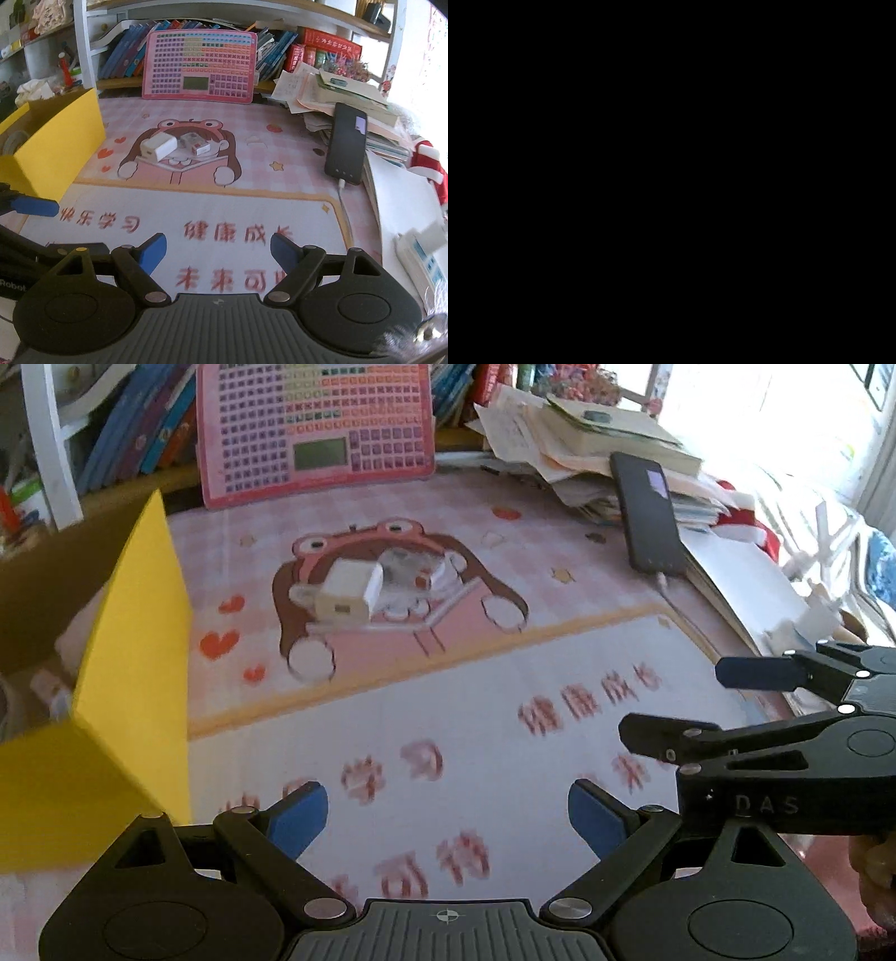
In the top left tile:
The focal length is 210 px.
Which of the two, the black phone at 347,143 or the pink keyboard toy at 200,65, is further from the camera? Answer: the pink keyboard toy
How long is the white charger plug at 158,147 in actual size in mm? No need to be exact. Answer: approx. 67 mm
